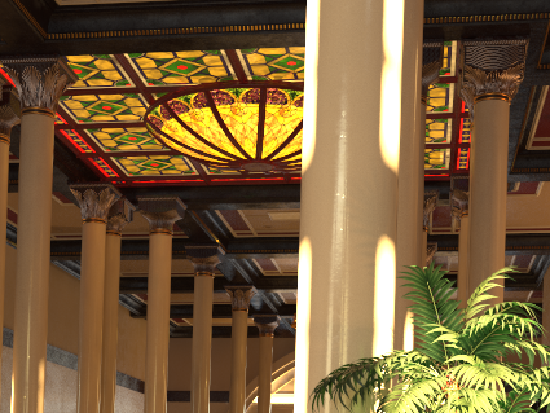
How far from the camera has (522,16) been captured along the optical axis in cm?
1149

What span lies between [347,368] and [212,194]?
1467 cm

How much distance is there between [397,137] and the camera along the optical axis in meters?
4.18

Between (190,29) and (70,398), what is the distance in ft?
47.8

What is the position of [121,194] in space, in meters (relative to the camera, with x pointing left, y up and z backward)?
(2.37, 0.15, -17.69)

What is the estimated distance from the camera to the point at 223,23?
1188cm

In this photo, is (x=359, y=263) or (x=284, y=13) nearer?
(x=359, y=263)

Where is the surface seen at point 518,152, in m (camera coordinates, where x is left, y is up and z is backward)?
(-3.34, 0.71, -16.25)

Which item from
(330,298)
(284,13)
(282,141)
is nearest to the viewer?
(330,298)

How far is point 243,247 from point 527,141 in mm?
7348

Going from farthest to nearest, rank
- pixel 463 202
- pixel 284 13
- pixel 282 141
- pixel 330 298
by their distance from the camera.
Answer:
pixel 463 202 > pixel 282 141 > pixel 284 13 > pixel 330 298

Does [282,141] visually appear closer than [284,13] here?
No

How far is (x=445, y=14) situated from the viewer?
11576mm

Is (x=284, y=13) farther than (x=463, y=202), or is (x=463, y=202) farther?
(x=463, y=202)

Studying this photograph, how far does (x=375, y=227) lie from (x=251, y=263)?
20206 mm

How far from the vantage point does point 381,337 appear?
3943 millimetres

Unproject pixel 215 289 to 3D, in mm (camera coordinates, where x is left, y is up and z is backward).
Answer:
(1349, -1856, -25804)

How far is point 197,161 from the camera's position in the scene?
52.5ft

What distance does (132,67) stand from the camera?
1360cm

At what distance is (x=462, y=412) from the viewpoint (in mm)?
3100

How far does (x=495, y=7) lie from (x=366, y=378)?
26.9 feet

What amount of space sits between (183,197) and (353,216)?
47.5ft

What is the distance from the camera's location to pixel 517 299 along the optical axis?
28.0 metres
